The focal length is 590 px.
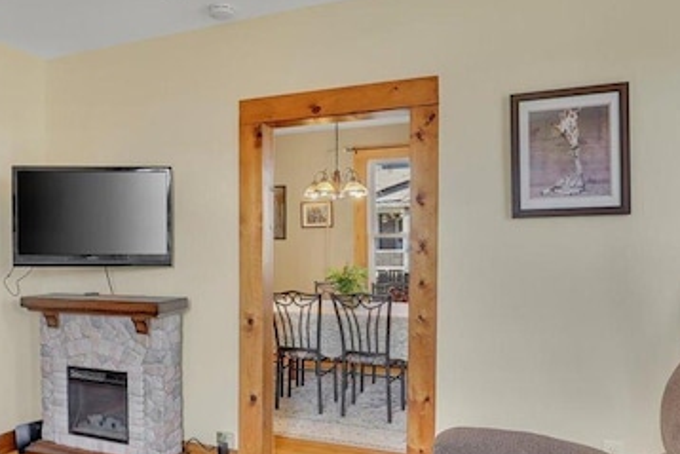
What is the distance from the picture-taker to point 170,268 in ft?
11.6

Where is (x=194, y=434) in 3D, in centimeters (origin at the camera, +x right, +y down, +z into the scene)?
(-89, 127, 345)

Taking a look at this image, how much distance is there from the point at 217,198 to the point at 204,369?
1033 mm

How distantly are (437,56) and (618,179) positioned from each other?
1011 mm

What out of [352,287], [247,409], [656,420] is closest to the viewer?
[656,420]

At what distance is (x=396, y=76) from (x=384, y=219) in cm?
378

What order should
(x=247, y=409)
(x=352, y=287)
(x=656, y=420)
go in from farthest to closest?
(x=352, y=287), (x=247, y=409), (x=656, y=420)

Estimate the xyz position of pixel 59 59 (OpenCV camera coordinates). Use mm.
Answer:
(-1891, -1125, 3845)

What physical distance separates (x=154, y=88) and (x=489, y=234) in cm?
215

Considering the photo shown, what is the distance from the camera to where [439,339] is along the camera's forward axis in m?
3.02

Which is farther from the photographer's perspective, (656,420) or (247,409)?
(247,409)

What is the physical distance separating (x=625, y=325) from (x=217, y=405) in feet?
7.08

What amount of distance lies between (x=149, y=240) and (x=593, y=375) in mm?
2441

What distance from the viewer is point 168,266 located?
11.6ft

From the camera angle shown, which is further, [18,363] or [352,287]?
[352,287]

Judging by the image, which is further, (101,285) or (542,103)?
(101,285)

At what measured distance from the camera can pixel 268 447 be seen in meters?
3.40

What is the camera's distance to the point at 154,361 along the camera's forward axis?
10.8ft

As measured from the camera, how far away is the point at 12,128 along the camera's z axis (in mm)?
3600

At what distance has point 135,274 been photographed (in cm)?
361

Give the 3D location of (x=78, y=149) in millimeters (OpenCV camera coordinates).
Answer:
(-1734, -517, 3758)

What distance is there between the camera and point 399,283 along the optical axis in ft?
20.8

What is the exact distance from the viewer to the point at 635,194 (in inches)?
111
